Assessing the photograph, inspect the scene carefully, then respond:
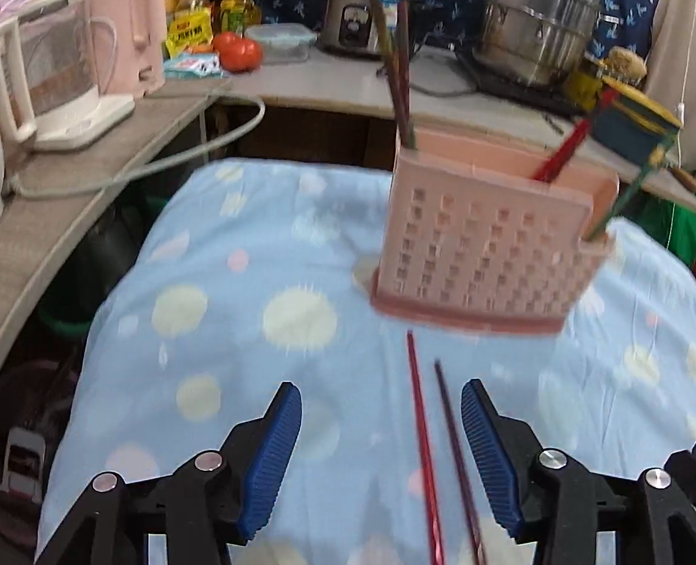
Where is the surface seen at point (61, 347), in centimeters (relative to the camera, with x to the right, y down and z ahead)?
(-44.0, 9.5, 44.1)

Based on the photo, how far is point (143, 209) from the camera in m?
0.595

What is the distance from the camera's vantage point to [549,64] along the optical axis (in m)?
0.638

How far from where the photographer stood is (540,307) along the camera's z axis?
28.7cm

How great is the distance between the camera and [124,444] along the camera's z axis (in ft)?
0.701

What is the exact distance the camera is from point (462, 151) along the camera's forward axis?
262 millimetres

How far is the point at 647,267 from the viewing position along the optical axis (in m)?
0.358

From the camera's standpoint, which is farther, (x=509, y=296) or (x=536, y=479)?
(x=509, y=296)

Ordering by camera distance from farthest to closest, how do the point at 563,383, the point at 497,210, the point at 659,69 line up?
the point at 659,69, the point at 563,383, the point at 497,210

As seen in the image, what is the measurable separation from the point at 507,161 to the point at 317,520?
0.946 ft

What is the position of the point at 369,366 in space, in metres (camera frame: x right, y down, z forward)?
(0.016, 0.063, 0.280)

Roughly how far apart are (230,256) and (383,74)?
1.929 ft

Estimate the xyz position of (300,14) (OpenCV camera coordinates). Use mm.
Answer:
(-169, -846, 960)

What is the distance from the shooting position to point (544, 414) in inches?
10.03

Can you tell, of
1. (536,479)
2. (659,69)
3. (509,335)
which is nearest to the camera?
(536,479)

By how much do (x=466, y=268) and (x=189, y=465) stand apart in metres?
0.236

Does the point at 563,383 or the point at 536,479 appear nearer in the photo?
the point at 536,479

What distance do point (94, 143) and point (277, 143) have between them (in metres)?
0.432

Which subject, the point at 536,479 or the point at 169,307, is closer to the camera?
the point at 536,479

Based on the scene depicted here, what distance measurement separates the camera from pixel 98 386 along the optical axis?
0.800ft

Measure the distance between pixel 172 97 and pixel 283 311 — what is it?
42.7 centimetres

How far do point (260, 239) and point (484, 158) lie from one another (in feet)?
0.725

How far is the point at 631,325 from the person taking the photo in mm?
322
